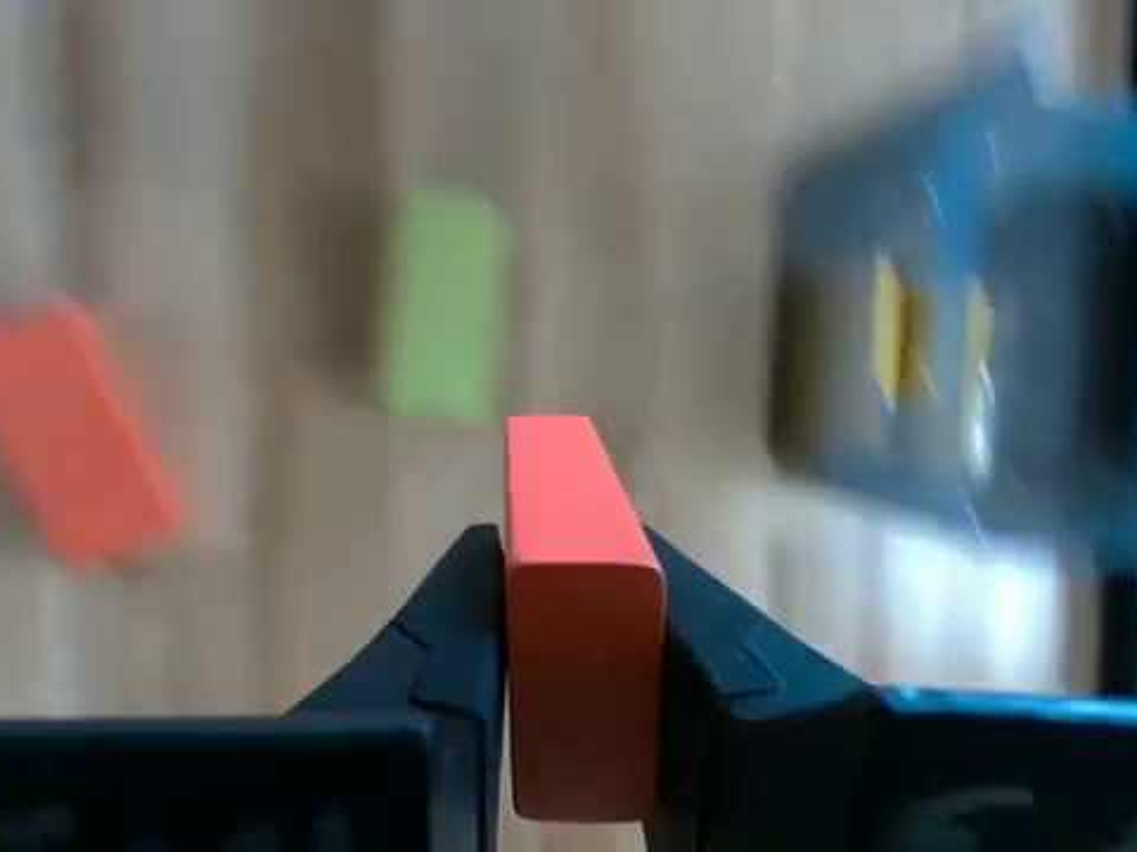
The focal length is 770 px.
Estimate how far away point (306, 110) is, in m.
0.21
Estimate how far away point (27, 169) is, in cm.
19.0
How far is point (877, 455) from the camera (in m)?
0.30
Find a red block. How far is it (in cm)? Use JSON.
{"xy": [583, 566], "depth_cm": 7.2}
